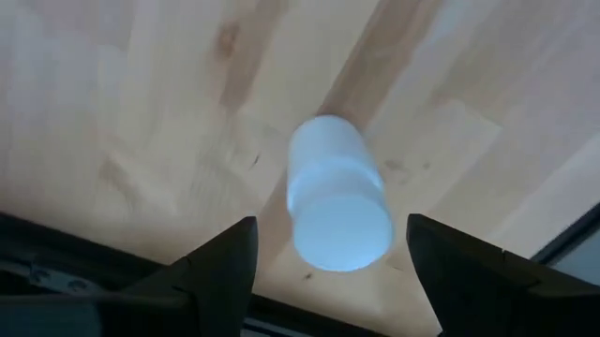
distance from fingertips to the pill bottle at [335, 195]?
1.3 centimeters
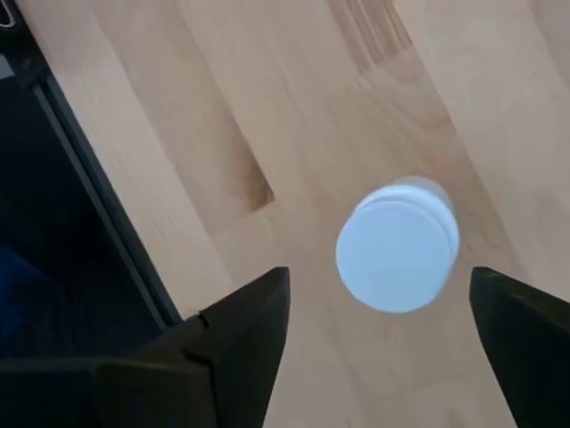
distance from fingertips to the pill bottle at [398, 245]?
1.2 centimeters
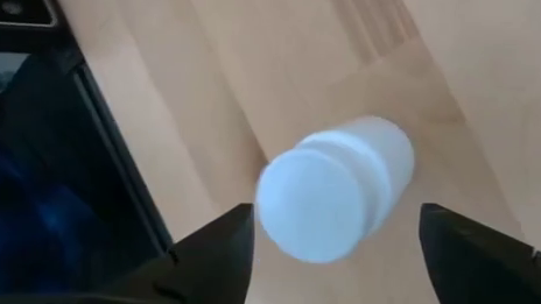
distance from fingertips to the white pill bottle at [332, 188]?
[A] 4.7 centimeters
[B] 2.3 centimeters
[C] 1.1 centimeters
C
